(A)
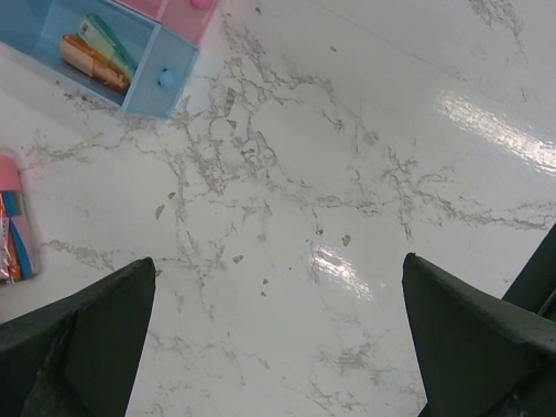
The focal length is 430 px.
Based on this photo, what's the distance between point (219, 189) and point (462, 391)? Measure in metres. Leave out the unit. 0.334
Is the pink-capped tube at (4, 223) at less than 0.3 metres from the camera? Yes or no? no
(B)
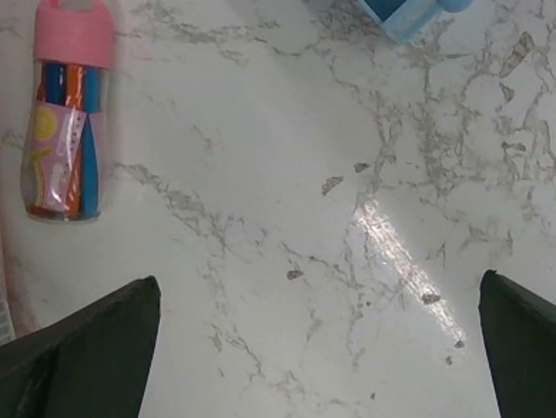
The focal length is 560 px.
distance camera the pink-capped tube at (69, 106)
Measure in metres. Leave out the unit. 0.333
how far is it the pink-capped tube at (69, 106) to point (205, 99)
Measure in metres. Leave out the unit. 0.078
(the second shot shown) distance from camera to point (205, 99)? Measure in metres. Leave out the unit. 0.349
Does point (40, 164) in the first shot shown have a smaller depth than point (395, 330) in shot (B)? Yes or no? no
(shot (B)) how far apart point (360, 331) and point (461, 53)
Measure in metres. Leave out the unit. 0.176
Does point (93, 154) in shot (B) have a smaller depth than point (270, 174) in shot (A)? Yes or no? yes
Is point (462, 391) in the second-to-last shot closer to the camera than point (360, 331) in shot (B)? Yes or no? yes
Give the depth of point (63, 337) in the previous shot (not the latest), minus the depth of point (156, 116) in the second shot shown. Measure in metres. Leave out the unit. -0.272
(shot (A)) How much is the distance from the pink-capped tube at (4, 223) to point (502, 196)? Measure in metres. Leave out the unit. 0.465
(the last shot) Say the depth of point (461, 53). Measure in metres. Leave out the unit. 0.306
